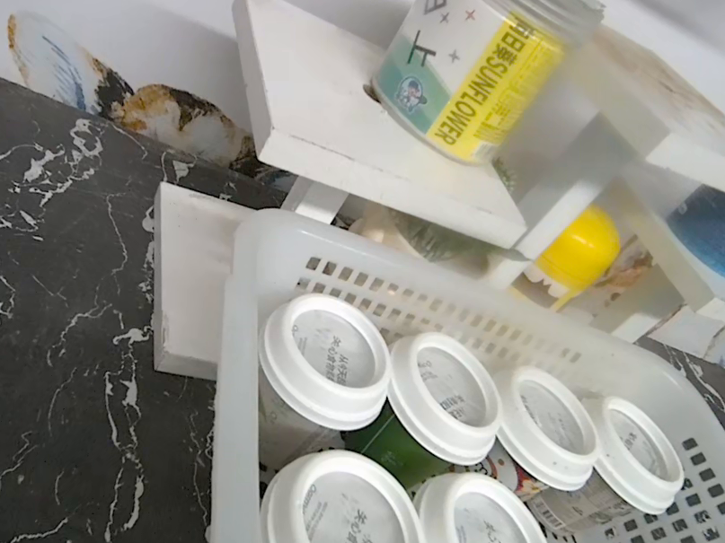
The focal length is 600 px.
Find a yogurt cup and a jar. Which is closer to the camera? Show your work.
Yogurt cup: pixel (338, 521), depth ≈ 24.4 cm
Jar: pixel (494, 21), depth ≈ 28.1 cm
Comparison: 24.4 < 28.1
Closer to the camera: yogurt cup
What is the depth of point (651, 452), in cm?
38.5
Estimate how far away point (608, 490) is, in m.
0.36
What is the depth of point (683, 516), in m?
0.38
